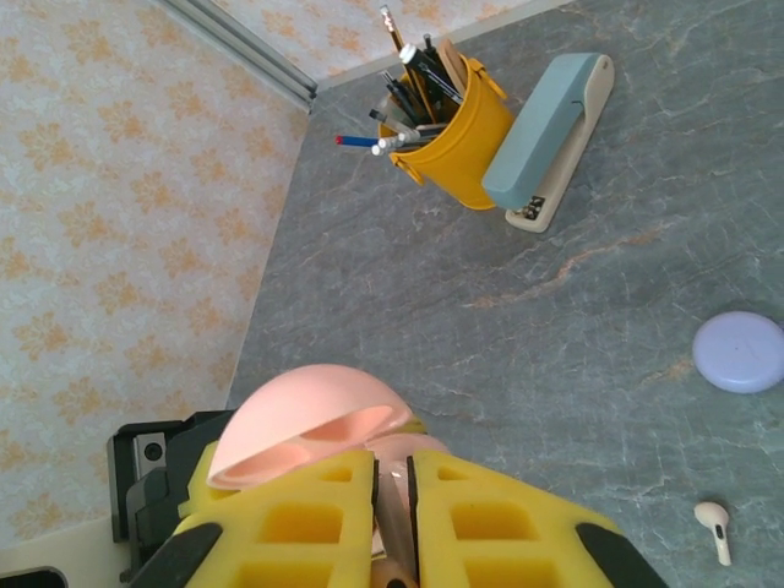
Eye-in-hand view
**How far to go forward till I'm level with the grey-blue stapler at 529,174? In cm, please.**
31.0 centimetres.

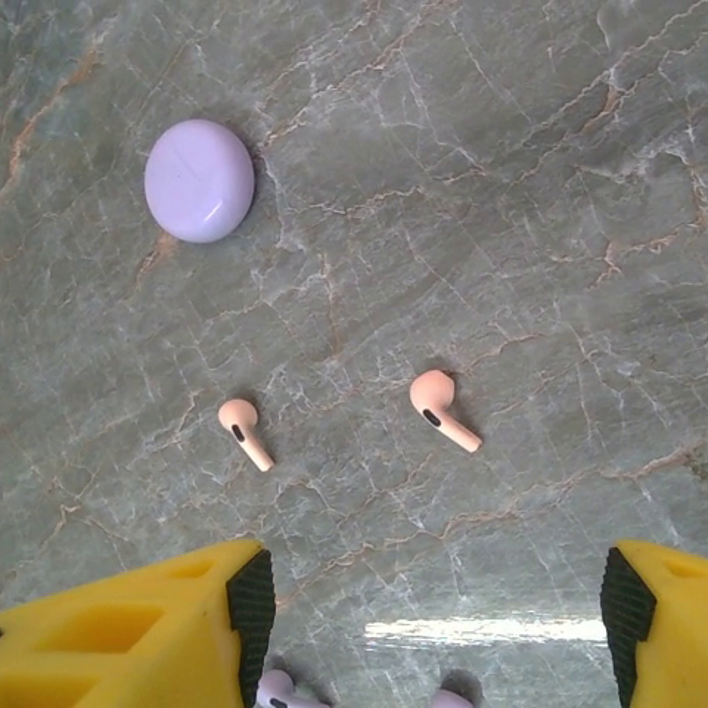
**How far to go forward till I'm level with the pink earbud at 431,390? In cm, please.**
10.8 centimetres.

